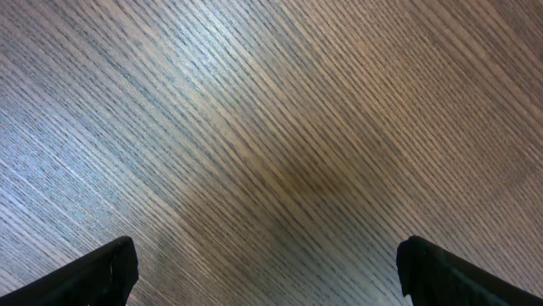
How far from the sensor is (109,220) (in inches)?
4.73

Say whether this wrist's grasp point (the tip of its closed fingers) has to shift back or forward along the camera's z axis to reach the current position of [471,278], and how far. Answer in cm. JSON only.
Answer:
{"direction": "back", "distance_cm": 3.0}

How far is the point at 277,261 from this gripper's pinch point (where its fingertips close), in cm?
3.4

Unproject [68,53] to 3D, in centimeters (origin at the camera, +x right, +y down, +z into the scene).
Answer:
(-8.5, -4.1, 11.3)

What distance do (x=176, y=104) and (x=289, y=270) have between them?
0.089 meters

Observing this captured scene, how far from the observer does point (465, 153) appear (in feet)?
0.406

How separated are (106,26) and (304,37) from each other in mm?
82

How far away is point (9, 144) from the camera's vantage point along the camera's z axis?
0.379 ft

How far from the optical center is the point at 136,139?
0.386 ft

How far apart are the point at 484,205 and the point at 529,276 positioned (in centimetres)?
4.3

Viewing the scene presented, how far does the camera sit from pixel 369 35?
0.386ft

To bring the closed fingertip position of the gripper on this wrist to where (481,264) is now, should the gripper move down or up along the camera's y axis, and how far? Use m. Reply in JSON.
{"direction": "down", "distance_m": 0.019}

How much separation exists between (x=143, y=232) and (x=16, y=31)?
98 mm

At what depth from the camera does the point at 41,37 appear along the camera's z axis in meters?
0.112

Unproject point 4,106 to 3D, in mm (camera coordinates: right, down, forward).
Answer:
(-112, -20, 114)

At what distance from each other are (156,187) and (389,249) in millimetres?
109

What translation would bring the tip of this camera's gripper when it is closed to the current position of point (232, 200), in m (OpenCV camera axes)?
(-0.017, -0.013, 0.026)

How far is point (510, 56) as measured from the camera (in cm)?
12.1

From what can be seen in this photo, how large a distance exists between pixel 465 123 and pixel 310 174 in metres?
0.074

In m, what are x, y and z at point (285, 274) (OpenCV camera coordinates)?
(0.006, 0.055, 0.126)

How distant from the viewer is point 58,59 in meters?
0.113

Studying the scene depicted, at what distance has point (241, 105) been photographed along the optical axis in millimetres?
118
